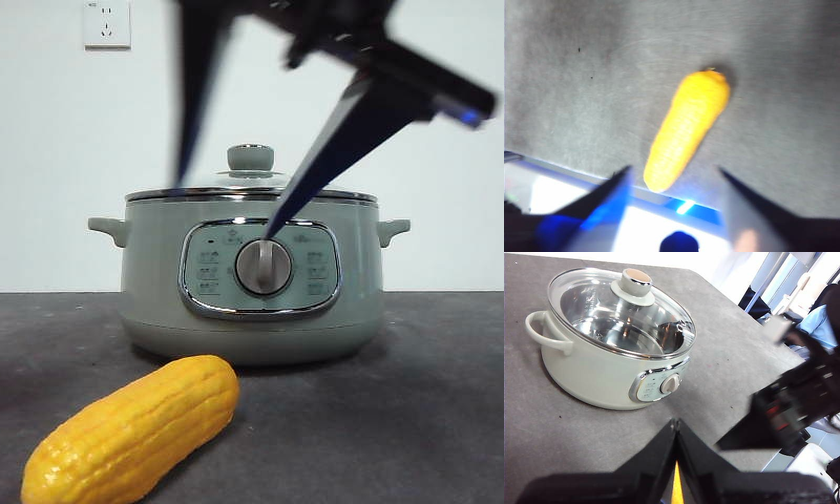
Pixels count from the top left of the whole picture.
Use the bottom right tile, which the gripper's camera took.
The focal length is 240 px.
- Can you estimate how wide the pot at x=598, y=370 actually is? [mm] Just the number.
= 229
